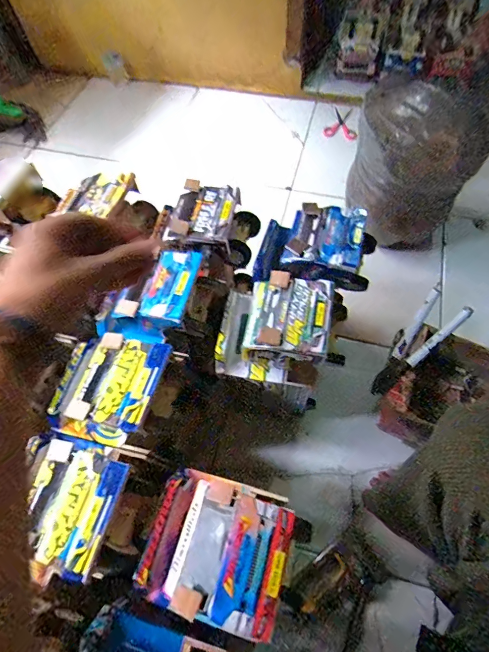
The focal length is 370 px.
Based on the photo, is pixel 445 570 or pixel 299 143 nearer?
pixel 445 570

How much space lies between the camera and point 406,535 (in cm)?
61.6

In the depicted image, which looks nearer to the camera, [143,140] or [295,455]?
[295,455]

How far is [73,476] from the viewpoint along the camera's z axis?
1.275 feet

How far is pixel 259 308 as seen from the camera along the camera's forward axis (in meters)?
0.47

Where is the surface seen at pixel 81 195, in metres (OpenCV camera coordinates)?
(-0.247, -0.199, 0.556)

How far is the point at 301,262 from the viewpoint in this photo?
1.663 ft

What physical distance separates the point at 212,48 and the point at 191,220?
0.88 metres

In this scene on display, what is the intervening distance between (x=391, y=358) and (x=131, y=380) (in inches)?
15.33

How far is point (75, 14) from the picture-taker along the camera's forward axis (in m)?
1.03

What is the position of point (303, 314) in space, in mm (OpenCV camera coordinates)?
(73, -15, 451)

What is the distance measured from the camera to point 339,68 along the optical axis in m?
1.03

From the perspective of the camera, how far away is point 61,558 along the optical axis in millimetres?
355

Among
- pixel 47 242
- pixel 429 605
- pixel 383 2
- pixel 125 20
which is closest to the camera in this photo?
pixel 47 242

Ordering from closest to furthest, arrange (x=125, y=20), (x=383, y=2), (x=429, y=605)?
(x=429, y=605), (x=383, y=2), (x=125, y=20)

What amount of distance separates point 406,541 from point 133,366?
0.53m

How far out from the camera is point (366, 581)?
615 millimetres

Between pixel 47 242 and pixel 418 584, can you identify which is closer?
pixel 47 242

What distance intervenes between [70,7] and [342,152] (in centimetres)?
87.3

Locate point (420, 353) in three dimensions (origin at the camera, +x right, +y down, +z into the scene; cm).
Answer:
(27.6, 4.2, 57.2)

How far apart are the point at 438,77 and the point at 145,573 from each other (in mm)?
1266

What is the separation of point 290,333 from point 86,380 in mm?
249

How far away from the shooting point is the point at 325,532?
65.0 centimetres
